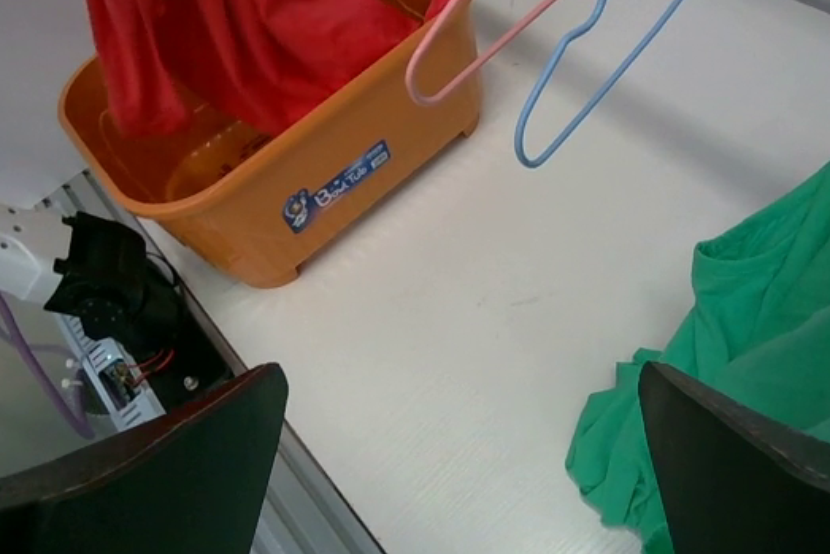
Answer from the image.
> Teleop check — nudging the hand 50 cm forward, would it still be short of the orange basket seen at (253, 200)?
No.
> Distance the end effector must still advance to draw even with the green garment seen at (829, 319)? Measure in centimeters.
Estimated 8.7 cm.
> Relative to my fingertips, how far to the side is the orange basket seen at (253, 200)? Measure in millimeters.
176 mm left or so.
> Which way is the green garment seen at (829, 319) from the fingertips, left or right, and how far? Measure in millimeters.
Should be 162 mm right.
